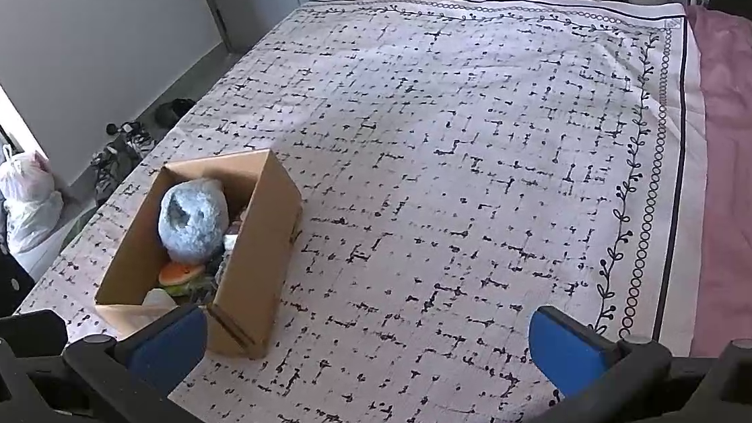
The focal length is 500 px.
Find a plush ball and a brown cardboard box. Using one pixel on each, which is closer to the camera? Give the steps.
Plush ball: at (192, 224), depth ~ 50.7 cm
Brown cardboard box: at (241, 312), depth ~ 41.7 cm
Comparison: 41.7 < 50.7
Closer to the camera: brown cardboard box
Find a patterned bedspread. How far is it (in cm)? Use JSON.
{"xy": [487, 160], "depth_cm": 55.3}
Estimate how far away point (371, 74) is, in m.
0.763
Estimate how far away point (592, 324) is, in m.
0.385
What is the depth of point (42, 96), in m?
1.365
